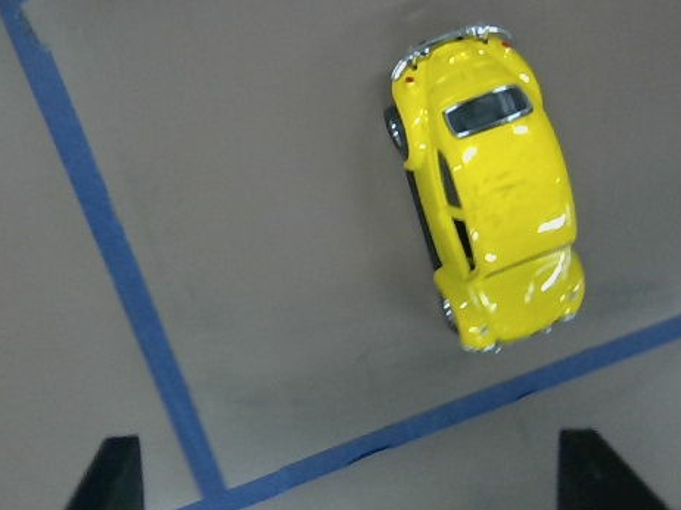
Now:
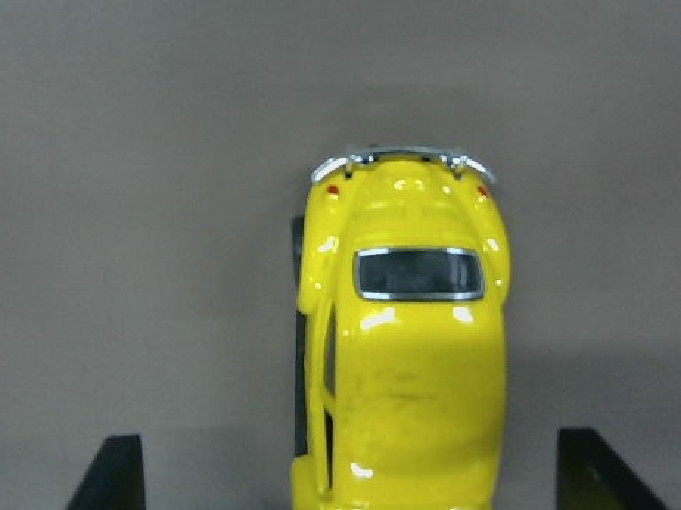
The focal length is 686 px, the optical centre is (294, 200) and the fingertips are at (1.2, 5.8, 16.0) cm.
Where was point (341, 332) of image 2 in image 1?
[452, 164]
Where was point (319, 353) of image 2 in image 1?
[438, 186]
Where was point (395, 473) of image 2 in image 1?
[515, 238]
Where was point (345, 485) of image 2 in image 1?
[486, 259]
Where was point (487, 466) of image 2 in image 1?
[569, 214]
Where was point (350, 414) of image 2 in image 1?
[476, 211]
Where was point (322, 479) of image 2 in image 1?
[464, 269]
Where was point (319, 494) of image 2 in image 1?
[464, 280]
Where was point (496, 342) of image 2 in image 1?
[548, 135]
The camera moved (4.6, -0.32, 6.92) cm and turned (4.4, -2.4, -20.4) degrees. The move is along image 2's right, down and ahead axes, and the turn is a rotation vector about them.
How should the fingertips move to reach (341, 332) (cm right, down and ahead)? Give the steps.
Same point in image 1: (452, 164)
Lens distortion: small
With the camera's turn undone = (452, 164) rotated by (-4.4, 2.4, 20.4) degrees = (476, 279)
Parallax in x = 476 − 341 = 135 px
Pixels from centre = 476 − 294 = 182 px
Depth = (focal length × move right − pixels from centre × move ahead) / parallax = (686 × 4.6 − 182 × 6.92) / 135 = (3155.6 − 1259.44) / 135 = 1896.16 / 135 = 14.0 cm
Right of the camera = (x − centre x) × depth / focal length = (341 − 294) × 14.0 / 686 = 1.0 cm
Down from the camera = (y − centre y) × depth / focal length = (332 − 200) × 14.0 / 686 = 2.7 cm
Offset = (right, down, depth) − fingertips = (1.0, 2.7, 14.0) − (1.2, 5.8, 16.0) = (-0.2, -3.1, -2.0) cm
If I closed now, would that point be between the fingertips? no
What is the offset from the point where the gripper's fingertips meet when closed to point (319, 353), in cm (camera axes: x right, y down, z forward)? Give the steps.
Same point in image 1: (438, 186)
Lens distortion: small
With the camera's turn undone = (438, 186) rotated by (-4.4, 2.4, 20.4) degrees = (455, 295)
Parallax in x = 455 − 319 = 136 px
Pixels from centre = 455 − 294 = 161 px
Depth = (focal length × move right − pixels from centre × move ahead) / parallax = (686 × 4.6 − 161 × 6.92) / 136 = (3155.6 − 1114.12) / 136 = 2041.48 / 136 = 15.0 cm
Right of the camera = (x − centre x) × depth / focal length = (319 − 294) × 15.0 / 686 = 0.5 cm
Down from the camera = (y − centre y) × depth / focal length = (353 − 200) × 15.0 / 686 = 3.3 cm
Offset = (right, down, depth) − fingertips = (0.5, 3.3, 15.0) − (1.2, 5.8, 16.0) = (-0.7, -2.5, -1.0) cm
If I closed now, would that point be between the fingertips? no
